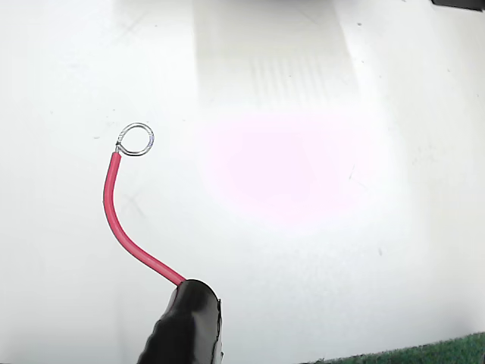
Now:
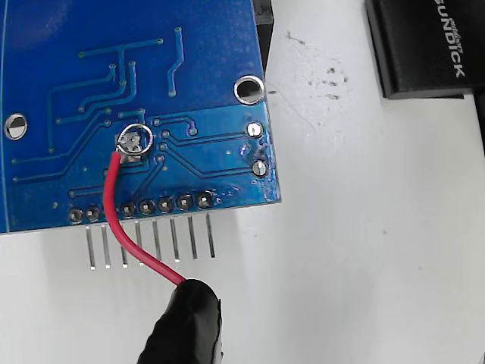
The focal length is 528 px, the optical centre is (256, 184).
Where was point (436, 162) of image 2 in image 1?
[470, 39]
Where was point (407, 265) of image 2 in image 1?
[465, 91]
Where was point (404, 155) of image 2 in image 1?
[449, 32]
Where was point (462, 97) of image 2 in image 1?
[480, 10]
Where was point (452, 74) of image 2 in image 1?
out of view
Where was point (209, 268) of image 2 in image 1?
[329, 77]
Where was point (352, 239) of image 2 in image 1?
[425, 71]
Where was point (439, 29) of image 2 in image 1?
out of view
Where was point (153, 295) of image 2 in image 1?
[287, 92]
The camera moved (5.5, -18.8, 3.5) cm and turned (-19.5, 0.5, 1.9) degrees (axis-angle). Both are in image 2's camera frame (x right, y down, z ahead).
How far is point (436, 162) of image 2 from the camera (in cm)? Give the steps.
In image 1: (470, 39)
Lens distortion: too large to triangulate
Depth by eye ≈ 22.2 cm
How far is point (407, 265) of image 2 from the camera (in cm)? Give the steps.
In image 1: (465, 91)
Lens distortion: too large to triangulate
Depth by eye ≈ 21.7 cm
